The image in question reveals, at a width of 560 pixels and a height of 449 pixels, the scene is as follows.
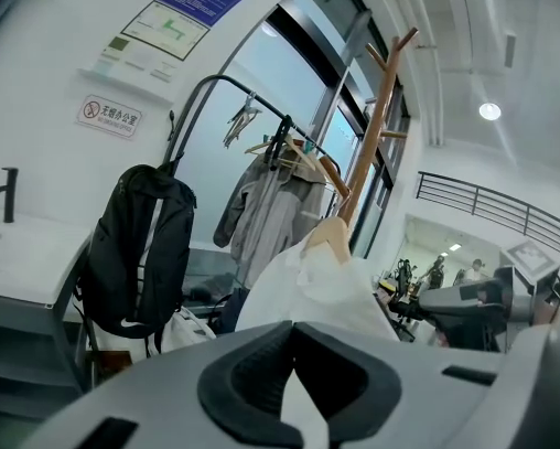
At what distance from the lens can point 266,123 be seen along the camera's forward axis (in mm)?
1108

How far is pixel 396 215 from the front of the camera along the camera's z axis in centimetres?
306.8

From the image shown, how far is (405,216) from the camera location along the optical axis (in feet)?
11.785

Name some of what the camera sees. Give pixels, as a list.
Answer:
- garment (311, 289)

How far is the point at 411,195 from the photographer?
3.666 meters

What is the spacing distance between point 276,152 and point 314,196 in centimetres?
28.9

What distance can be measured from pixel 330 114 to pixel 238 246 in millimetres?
1411

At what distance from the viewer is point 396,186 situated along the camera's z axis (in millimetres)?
3174

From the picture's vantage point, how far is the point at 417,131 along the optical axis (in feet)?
9.965

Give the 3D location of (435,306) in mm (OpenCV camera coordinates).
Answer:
(181, 92, 132)

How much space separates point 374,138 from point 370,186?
8.691 feet

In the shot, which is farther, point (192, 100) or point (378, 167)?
point (378, 167)

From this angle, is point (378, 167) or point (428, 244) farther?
point (428, 244)

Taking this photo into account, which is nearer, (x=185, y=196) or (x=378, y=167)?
(x=185, y=196)

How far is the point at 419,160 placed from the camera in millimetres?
3573

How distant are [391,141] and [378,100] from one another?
350.5 centimetres

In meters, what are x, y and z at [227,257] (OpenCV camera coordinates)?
(-0.428, 0.263, 1.307)

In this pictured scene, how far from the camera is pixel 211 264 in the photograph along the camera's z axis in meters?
1.255
